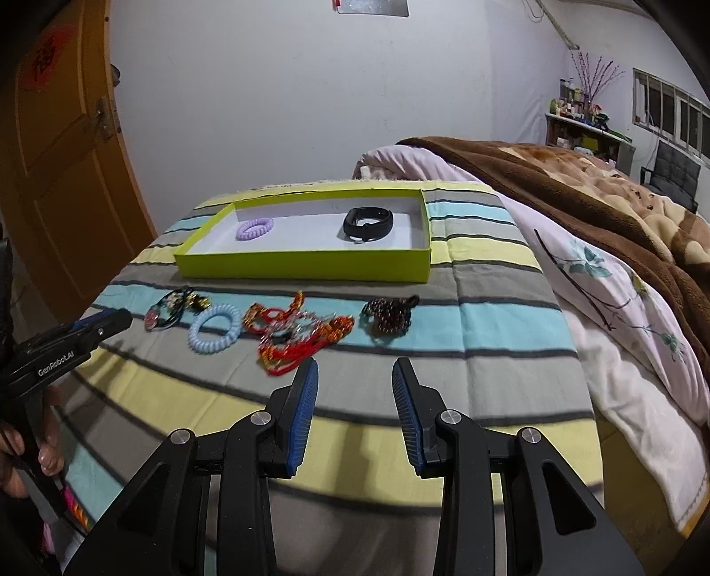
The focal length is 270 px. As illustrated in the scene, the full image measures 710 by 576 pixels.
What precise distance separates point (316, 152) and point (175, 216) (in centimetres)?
81.6

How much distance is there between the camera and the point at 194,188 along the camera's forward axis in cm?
112.8

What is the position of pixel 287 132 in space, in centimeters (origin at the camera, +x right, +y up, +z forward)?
(-31.9, 80.5, 112.7)

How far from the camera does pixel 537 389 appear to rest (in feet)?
0.464

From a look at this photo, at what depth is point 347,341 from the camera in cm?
19.6

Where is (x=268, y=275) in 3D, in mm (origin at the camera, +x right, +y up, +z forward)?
(-82, 22, 258)

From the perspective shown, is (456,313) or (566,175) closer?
(456,313)

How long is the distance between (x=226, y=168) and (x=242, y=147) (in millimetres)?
128

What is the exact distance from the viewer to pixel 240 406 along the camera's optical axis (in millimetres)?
161

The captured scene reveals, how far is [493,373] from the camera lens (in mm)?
158

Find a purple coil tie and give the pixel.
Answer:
(254, 228)

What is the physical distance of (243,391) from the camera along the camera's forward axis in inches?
6.69

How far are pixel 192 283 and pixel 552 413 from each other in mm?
355

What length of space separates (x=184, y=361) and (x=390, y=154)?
2.211 ft

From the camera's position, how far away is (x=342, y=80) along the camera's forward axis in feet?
3.382

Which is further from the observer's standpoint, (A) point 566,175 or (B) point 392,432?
(A) point 566,175

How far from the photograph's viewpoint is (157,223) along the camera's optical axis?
1153 mm

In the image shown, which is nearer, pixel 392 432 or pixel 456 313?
pixel 392 432
